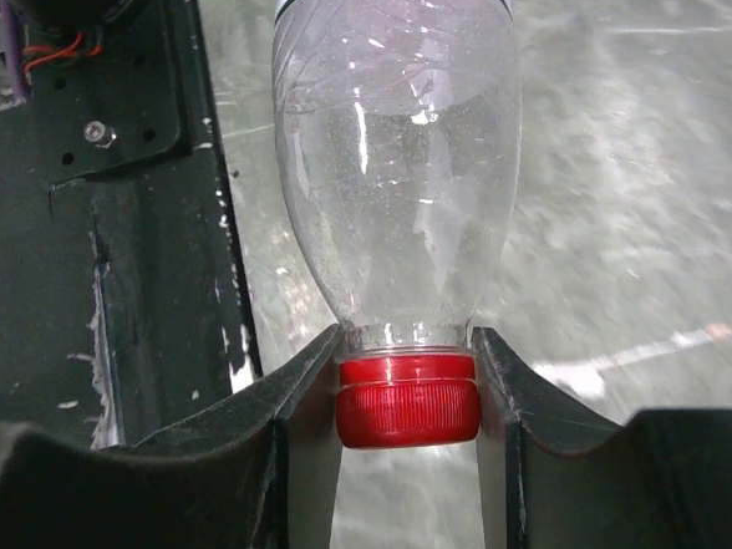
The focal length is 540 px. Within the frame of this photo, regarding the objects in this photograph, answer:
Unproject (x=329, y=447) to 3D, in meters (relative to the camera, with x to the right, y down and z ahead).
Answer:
(-0.008, 0.038, 0.120)

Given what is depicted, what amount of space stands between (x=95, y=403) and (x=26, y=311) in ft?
0.181

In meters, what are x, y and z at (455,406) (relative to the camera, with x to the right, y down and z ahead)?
(0.020, 0.029, 0.118)

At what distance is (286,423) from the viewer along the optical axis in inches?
3.44

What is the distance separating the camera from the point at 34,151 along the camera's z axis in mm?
278

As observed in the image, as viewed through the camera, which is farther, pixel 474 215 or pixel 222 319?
pixel 222 319

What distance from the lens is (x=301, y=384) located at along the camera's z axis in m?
0.102

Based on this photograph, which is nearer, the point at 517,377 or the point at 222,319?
the point at 517,377

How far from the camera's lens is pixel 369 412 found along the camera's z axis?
0.119 m

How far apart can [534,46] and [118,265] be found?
0.699ft

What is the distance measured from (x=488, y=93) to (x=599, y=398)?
0.445 ft

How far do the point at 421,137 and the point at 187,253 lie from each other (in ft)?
0.528

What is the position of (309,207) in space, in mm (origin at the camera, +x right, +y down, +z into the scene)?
(-13, -16, 131)

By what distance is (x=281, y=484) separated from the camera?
3.38 inches

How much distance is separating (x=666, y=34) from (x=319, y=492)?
0.784ft

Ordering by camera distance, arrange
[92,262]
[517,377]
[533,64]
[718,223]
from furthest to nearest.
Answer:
[92,262], [533,64], [718,223], [517,377]

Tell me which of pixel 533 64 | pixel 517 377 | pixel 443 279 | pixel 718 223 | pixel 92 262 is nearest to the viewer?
pixel 517 377

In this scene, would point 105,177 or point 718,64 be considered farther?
point 105,177

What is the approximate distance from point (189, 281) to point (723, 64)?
255mm

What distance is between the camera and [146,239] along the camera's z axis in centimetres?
25.9

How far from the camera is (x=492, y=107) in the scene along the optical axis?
12.7cm

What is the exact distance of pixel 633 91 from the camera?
22.4cm

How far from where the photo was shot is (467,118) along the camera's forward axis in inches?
4.90
